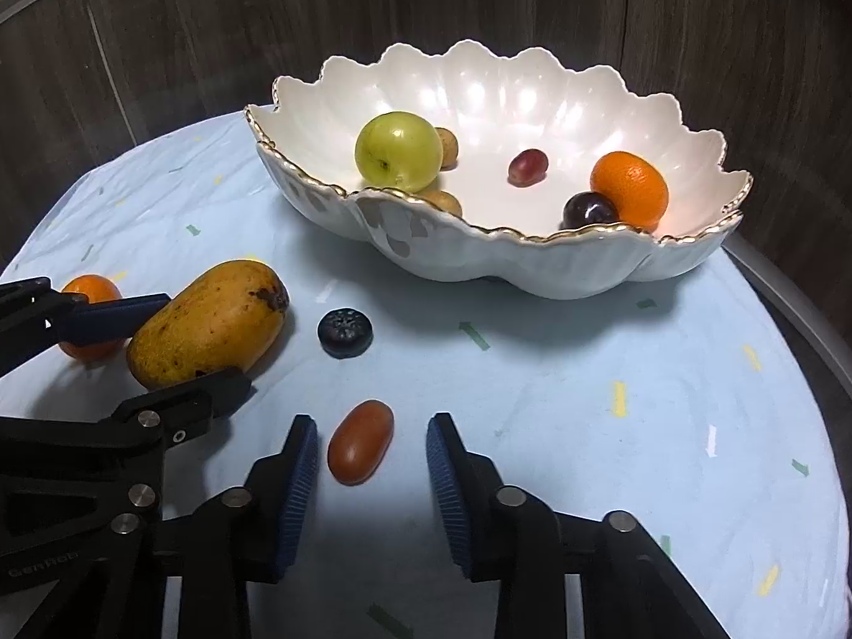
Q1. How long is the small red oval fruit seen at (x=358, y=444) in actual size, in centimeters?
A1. 3.0 centimeters

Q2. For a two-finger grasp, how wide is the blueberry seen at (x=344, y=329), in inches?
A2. 0.9 inches

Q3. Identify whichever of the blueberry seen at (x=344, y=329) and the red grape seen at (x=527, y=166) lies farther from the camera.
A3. the red grape

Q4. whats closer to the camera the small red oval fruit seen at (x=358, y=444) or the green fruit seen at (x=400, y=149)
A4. the small red oval fruit

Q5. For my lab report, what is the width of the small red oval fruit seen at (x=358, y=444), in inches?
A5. 0.7 inches

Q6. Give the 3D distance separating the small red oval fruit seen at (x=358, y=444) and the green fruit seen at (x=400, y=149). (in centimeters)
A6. 14.2 centimeters

